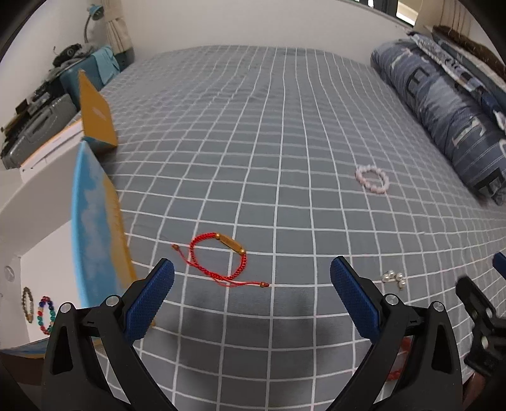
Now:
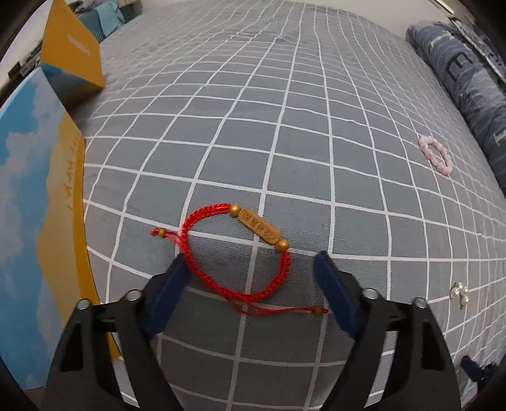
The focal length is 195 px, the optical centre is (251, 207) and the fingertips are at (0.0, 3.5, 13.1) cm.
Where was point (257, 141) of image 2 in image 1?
[232, 195]
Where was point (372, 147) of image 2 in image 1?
[309, 187]
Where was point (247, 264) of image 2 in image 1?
[228, 261]
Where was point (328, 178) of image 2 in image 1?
[273, 213]
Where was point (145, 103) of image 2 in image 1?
[158, 167]
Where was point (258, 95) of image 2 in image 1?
[233, 160]
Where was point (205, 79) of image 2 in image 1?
[197, 147]
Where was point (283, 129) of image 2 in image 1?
[247, 186]
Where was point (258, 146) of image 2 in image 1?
[232, 198]
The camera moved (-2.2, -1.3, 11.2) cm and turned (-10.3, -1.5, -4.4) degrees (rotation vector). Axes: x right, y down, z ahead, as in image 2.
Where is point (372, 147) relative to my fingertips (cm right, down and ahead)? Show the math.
Match in image 1: (309, 187)
Lens distortion: too large to triangulate
Depth ≈ 16.0 cm
Right of the camera ≈ 12.1 cm
Down from the camera ≈ -6.0 cm
From the fingertips = (right, down, depth) − fingertips = (12.1, -6.0, 16.0) − (0.0, 3.5, 13.1) = (12.1, -9.5, 2.9) cm
Would closing now pinch that exact spot? no
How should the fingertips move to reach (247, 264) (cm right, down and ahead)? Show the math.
Match in image 1: (228, 261)
Lens distortion: small
Corrected for the turn = (228, 261) rotated by (10.3, 1.5, 4.4) degrees = (231, 223)
Shift in y = 223 − 264 = -41 px
Pixels from centre = 223 − 207 = 16 px
Depth = (focal length × move down − pixels from centre × move ahead) ÷ shift = (195 × (-1.3) − 16 × 11.2) ÷ (-41) = (-253.5 − 179.2) ÷ (-41) = -432.7 ÷ (-41) = 10.6 cm
Right of the camera = (x − centre x) × depth ÷ focal length = (247 − 251) × 10.6 ÷ 195 = -0.2 cm
Down from the camera = (y − centre y) × depth ÷ focal length = (264 − 207) × 10.6 ÷ 195 = 3.1 cm
From the fingertips = (right, down, depth) − fingertips = (-0.2, 3.1, 10.6) − (0.0, 3.5, 13.1) = (-0.2, -0.4, -2.5) cm
Would closing now pinch that exact spot? yes
